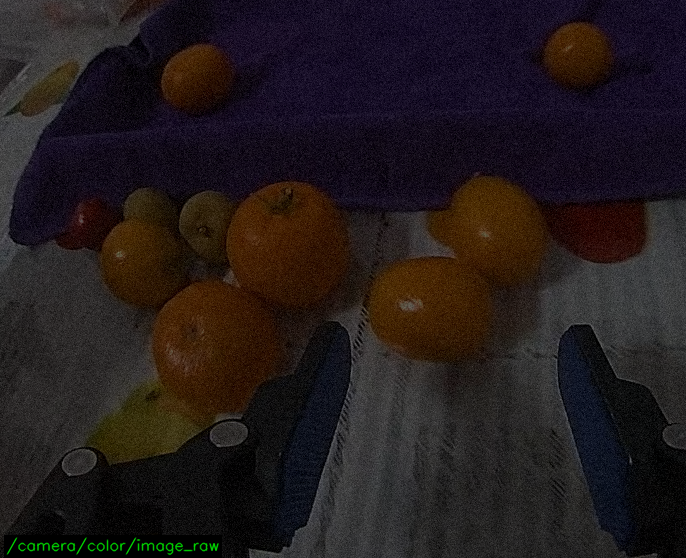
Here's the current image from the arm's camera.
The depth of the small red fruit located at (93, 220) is 22.0 centimeters.
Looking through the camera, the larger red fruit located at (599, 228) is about 16.8 centimeters away.
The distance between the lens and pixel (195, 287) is 16.1 centimeters.
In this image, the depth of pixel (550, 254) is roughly 16.9 centimeters.
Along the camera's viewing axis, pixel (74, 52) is 39.9 centimeters out.
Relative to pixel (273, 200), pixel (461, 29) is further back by 9.1 centimeters.
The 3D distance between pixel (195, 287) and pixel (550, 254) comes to 12.0 centimeters.
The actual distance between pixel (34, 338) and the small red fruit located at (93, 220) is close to 6.2 centimeters.
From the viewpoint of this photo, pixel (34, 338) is 20.9 centimeters away.
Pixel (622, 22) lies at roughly 22.7 centimeters from the camera.
